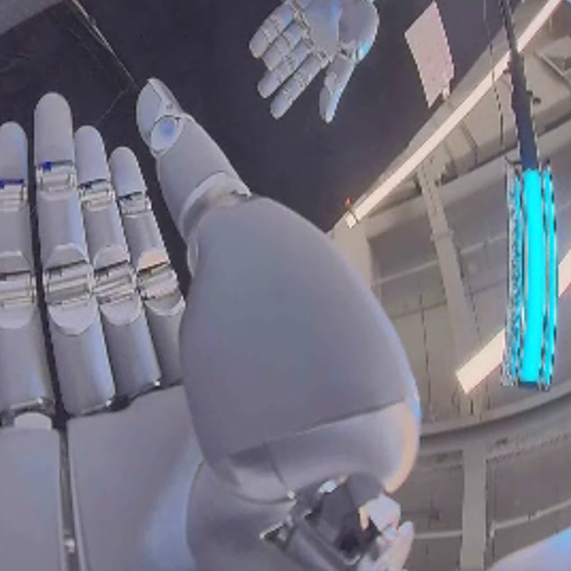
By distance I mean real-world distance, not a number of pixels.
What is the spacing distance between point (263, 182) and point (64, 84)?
75.2 centimetres

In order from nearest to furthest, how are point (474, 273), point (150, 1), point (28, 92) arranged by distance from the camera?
1. point (28, 92)
2. point (150, 1)
3. point (474, 273)

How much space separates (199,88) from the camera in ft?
2.679

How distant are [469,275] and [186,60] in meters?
3.025

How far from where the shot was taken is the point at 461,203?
2.892 meters

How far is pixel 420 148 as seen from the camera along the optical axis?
7.431 ft

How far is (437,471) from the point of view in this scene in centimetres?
195.5

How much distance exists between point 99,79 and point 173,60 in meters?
0.253

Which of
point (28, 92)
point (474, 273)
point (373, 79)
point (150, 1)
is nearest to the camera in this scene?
point (28, 92)

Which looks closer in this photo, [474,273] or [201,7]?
[201,7]

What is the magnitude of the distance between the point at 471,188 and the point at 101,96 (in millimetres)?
3424

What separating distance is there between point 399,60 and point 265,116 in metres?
0.594

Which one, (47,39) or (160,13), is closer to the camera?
(47,39)

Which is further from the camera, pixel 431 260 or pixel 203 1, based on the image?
pixel 431 260

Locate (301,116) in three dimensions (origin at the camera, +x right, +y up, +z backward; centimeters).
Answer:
(7.4, 49.2, -98.4)

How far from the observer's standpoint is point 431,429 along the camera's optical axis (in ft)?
6.003

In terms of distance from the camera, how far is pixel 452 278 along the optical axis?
2307 millimetres

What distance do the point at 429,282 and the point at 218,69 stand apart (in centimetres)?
286.3

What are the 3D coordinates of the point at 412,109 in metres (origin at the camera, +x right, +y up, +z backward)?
(0.580, 0.572, -1.110)

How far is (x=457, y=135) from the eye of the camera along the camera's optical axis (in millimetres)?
2935

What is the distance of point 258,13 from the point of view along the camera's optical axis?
748 millimetres

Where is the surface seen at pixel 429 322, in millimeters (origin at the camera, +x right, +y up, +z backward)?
(1503, -352, -2902)

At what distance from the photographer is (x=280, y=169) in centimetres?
107.2
